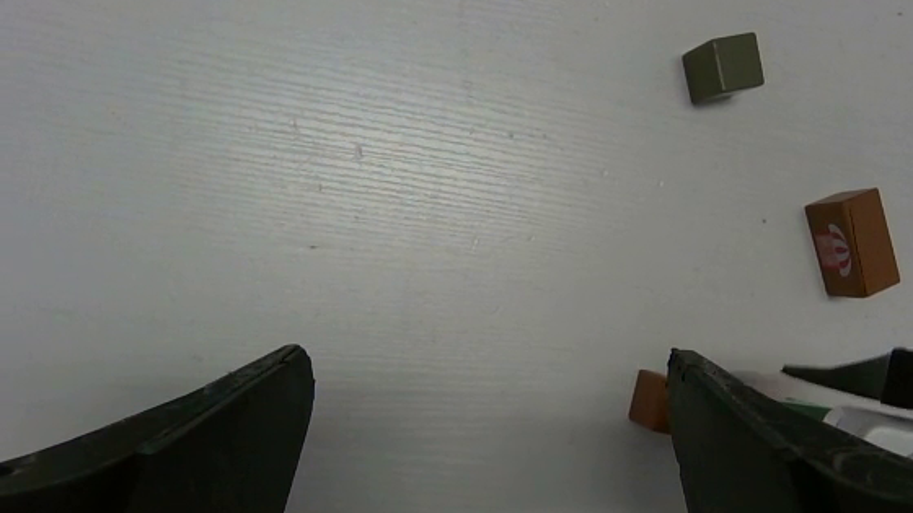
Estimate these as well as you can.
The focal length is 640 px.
Prompt: In the left-right direction, how far is the brown block at (851, 241) from the fingers?
Response: 0.203 meters to the right.

Prompt: Compared with the jaws, is the dark block at (723, 67) on the left or the right?
Response: Right.

Prompt: How far away along the pointing direction is the dark block at (723, 67) from the gripper fingertips?
Response: 0.226 meters.

Prompt: Looking down the gripper's axis, how far ahead of the tips is the brown block at (851, 241)?
Response: 0.176 meters.

